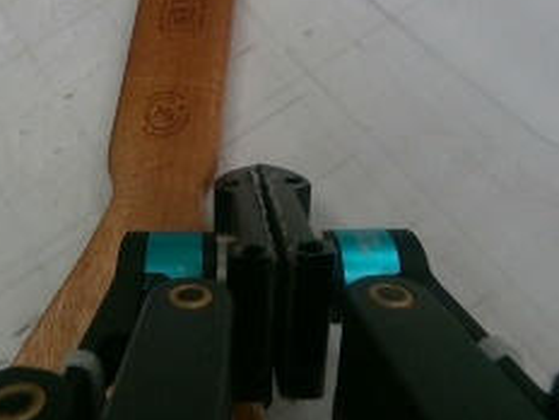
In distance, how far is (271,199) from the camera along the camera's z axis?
0.087 meters

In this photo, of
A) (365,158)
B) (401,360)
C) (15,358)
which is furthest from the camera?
(365,158)

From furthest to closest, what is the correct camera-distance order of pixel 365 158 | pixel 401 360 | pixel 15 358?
pixel 365 158, pixel 15 358, pixel 401 360

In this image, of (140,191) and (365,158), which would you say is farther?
(365,158)

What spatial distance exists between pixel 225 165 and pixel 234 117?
0.047 feet

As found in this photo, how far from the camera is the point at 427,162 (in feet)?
0.384

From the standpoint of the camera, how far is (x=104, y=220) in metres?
0.097

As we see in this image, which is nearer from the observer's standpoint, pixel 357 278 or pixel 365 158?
pixel 357 278

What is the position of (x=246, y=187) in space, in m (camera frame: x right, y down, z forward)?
(-0.006, -0.004, 0.092)

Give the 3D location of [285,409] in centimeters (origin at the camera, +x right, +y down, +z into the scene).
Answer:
(0.1, 3.6, 9.6)

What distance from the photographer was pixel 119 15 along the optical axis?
137mm

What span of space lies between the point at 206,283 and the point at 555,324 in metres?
0.070

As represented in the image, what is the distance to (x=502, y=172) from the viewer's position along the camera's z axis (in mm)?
116

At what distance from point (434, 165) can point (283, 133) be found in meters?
0.033

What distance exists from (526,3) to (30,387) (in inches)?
5.28

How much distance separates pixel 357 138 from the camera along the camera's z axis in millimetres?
120

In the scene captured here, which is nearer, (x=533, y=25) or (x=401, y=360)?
(x=401, y=360)

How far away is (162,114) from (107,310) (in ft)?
0.158

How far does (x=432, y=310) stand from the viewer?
6.7cm

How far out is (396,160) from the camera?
0.386ft

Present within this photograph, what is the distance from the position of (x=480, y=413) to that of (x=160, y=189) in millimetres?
65

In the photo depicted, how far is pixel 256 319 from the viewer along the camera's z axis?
0.241 ft

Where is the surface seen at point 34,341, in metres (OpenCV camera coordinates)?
(-0.044, 0.024, 0.090)
